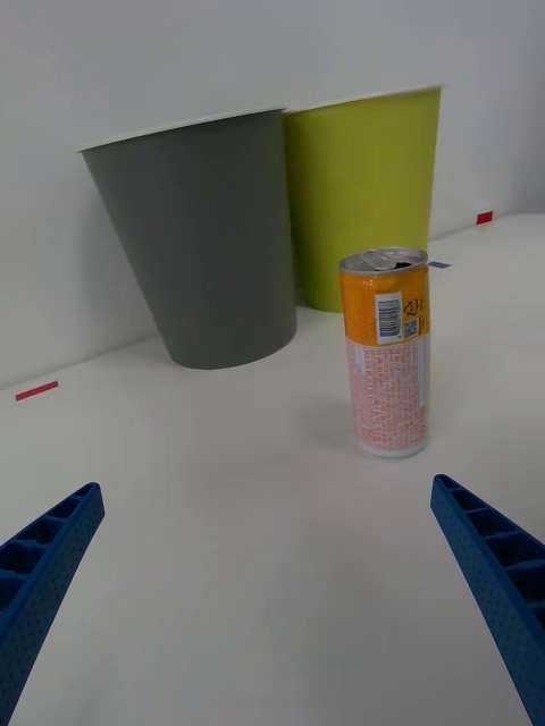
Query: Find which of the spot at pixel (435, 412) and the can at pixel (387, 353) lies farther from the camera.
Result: The spot at pixel (435, 412), I'd say.
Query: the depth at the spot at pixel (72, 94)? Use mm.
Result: Close to 464 mm.
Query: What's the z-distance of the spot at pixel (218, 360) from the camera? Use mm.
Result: Around 468 mm.
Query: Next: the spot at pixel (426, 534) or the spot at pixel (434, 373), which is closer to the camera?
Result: Should be the spot at pixel (426, 534).
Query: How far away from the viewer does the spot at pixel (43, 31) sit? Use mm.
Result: The depth is 439 mm.
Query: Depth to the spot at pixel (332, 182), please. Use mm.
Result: 471 mm, roughly.
